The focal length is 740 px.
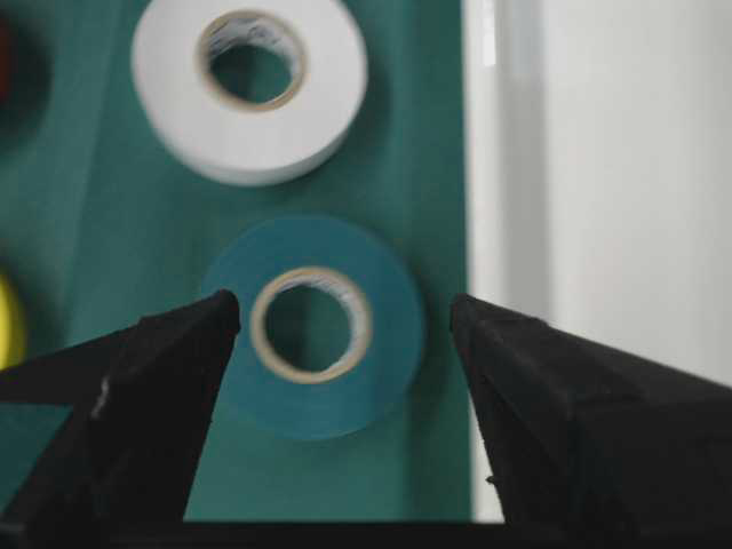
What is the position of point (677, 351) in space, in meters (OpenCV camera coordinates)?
(0.115, 0.024, 0.269)

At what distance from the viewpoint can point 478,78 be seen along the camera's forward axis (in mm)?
230

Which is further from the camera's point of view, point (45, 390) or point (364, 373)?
point (364, 373)

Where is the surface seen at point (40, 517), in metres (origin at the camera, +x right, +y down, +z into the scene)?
(-0.034, 0.024, 0.078)

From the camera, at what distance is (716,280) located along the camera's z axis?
0.28m

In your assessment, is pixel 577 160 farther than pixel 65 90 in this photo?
Yes

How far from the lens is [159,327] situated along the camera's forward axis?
12.2cm

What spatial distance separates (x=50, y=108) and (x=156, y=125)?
43 millimetres

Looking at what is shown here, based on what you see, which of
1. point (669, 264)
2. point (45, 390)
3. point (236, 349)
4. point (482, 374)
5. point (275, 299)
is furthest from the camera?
point (669, 264)

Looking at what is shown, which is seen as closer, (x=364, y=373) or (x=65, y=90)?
(x=364, y=373)

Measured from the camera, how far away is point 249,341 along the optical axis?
23.1cm

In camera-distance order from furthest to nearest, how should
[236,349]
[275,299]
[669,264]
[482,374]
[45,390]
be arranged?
[669,264]
[275,299]
[236,349]
[482,374]
[45,390]

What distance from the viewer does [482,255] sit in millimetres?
221

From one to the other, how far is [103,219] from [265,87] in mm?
73

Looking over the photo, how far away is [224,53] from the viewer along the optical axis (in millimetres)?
266

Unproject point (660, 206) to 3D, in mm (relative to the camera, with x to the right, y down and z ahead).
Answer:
(113, -30, 280)

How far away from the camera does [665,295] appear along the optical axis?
272mm

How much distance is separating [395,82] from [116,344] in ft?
0.62

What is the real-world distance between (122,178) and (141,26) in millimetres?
50

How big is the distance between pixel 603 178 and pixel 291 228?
12.2cm

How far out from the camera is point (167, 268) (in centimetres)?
24.9

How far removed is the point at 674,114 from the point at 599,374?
222 millimetres

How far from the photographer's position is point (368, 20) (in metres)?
0.28
